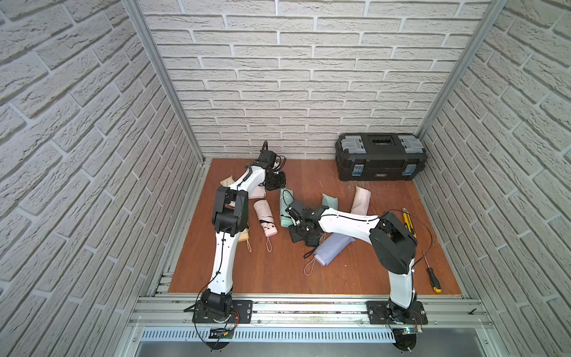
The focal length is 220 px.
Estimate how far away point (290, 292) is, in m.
0.802
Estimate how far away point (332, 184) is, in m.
1.131
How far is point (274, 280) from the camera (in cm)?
82.8
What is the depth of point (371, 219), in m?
0.546
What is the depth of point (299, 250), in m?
0.901
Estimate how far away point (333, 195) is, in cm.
107.7
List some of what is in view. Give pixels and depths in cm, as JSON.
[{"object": "black folded umbrella", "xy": [308, 255], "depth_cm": 88.4}, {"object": "lilac sleeved umbrella", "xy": [334, 244], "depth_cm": 88.9}]
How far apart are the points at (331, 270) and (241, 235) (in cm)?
39.5
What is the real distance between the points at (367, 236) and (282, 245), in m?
0.472
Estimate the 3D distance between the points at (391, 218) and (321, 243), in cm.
42.4
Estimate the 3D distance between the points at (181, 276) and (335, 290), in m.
0.591
